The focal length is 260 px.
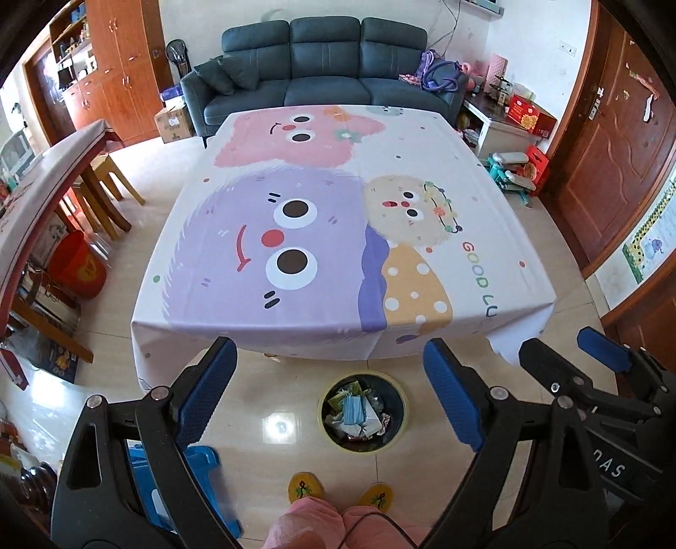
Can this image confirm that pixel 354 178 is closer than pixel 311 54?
Yes

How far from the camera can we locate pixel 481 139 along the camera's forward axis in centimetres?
155.0

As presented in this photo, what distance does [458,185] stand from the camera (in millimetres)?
482

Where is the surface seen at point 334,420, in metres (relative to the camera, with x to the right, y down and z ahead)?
(0.009, 0.454, 0.669)

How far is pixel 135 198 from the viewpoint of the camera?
1.41 meters

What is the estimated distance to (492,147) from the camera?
61.56 inches

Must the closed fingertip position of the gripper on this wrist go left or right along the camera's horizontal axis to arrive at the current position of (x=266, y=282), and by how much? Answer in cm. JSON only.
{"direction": "left", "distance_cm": 8.5}

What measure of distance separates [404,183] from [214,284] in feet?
1.25

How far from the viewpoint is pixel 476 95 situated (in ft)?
5.72

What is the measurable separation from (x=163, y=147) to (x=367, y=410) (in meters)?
2.79

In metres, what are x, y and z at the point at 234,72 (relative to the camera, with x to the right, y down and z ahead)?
(-0.734, -1.461, 1.441)

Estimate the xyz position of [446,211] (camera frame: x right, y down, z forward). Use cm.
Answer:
(20.6, -9.9, 42.6)

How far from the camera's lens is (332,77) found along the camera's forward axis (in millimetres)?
1839

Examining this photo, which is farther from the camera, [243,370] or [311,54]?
[311,54]

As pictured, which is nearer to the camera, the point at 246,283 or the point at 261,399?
the point at 246,283

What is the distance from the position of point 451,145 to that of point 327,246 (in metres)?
0.51

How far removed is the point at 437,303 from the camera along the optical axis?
0.32m

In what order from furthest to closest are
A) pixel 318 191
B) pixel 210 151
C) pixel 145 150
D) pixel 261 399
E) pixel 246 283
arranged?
pixel 145 150
pixel 261 399
pixel 210 151
pixel 318 191
pixel 246 283

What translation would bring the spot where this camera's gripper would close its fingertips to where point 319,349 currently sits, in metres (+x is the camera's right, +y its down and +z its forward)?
(-0.017, 0.082, 0.225)

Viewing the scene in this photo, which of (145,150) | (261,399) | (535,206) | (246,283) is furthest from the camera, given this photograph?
(145,150)

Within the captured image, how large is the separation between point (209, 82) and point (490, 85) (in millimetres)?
2492

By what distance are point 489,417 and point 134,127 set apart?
3.37 meters

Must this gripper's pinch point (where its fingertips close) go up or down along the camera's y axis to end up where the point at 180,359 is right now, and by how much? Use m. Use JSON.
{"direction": "down", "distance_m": 0.121}

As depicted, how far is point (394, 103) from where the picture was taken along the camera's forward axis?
1626 mm

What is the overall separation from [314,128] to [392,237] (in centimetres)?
41.7

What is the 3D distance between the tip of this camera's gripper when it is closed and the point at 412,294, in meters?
0.22

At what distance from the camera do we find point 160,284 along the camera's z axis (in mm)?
321
